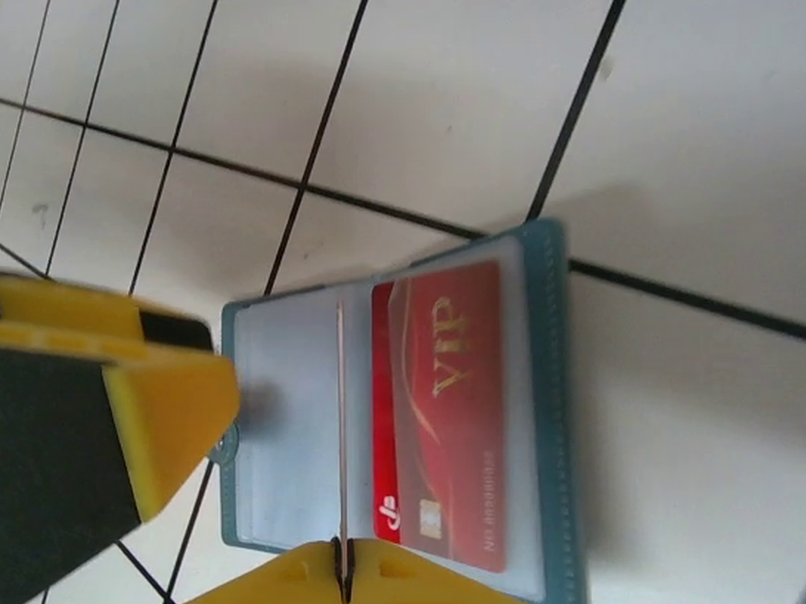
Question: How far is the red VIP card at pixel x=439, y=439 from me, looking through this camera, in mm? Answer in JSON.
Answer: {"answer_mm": 174}

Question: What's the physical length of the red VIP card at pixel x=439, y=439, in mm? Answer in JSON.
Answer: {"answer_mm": 84}

